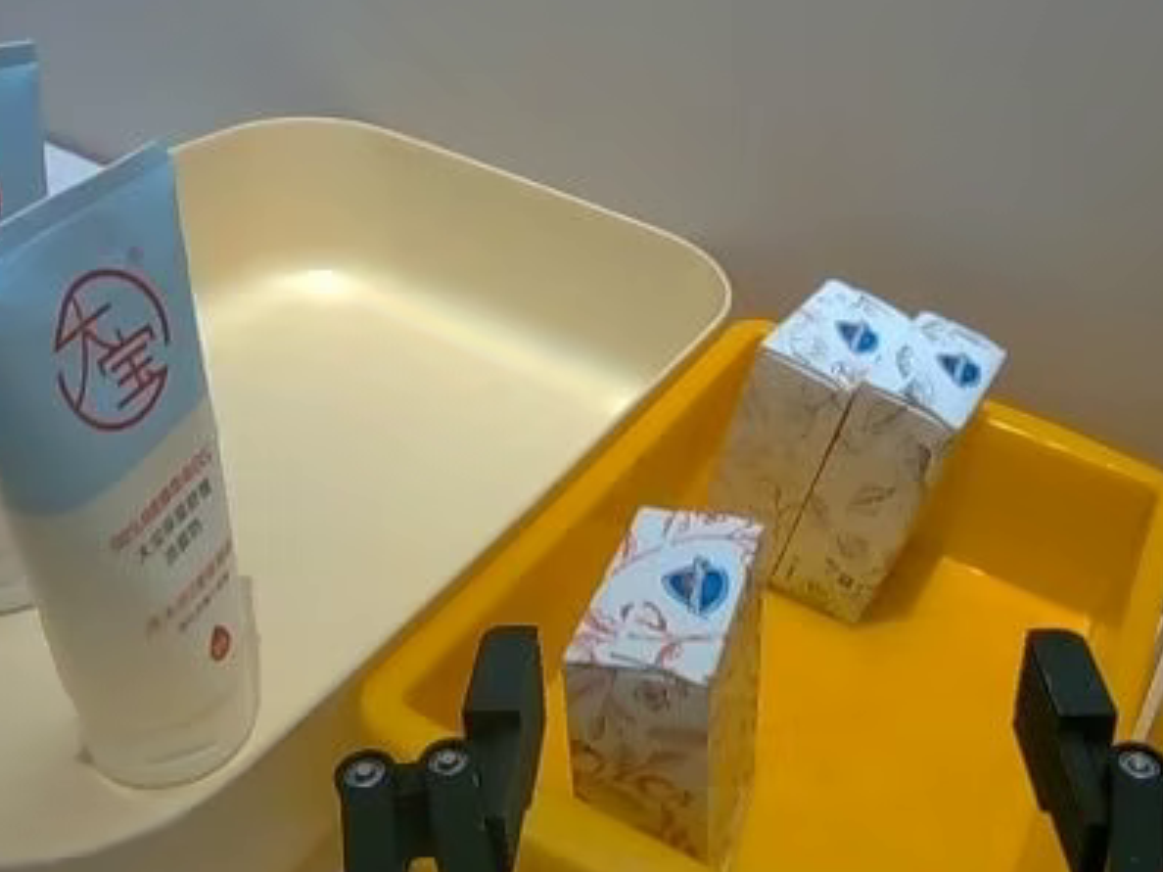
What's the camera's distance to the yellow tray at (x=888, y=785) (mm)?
373 mm

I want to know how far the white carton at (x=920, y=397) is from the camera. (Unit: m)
0.367 m

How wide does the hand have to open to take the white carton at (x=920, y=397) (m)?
0.034 m

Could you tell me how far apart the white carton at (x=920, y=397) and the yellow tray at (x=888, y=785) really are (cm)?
12.6 cm

